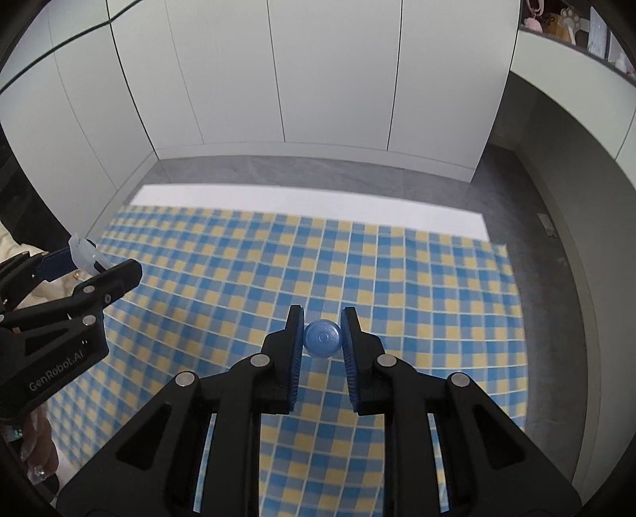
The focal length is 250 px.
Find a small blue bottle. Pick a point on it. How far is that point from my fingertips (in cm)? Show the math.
Where the fingertips would meet: at (321, 319), depth ≈ 12.9 cm
Small blue bottle: at (323, 337), depth ≈ 11.9 cm
Forward = object depth - fingertip depth = 11.9 - 12.9 = -1.0 cm
Right of the fingertips ≈ 0.1 cm
Down from the fingertips ≈ 0.7 cm
Total distance = √(forward² + right² + down²) = √((-1.0)² + 0.1² + 0.7²) = 1.2 cm
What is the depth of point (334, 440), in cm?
14.8
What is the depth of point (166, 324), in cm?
20.5
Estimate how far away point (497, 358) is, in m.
0.171
